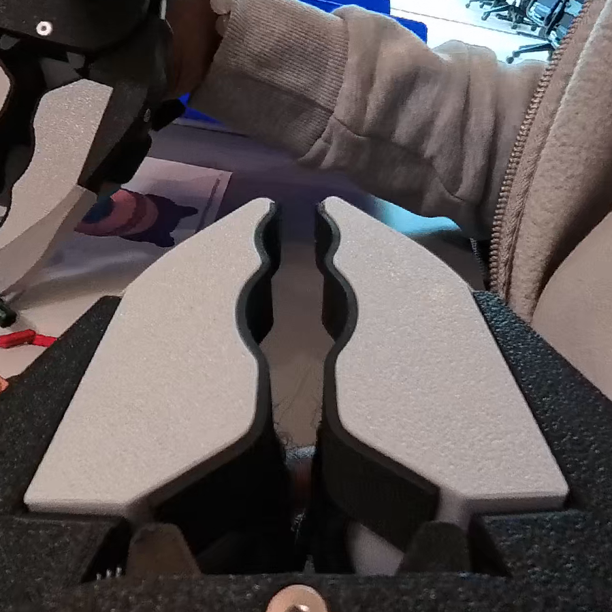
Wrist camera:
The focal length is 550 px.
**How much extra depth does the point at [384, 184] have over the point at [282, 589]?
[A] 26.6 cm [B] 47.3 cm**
A

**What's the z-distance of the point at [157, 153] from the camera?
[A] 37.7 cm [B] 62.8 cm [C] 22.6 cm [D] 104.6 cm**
A

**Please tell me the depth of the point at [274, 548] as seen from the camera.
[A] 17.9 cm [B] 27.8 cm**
A

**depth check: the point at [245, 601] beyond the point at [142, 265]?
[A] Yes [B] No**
B

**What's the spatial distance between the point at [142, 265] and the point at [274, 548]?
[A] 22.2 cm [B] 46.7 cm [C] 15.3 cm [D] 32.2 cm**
C

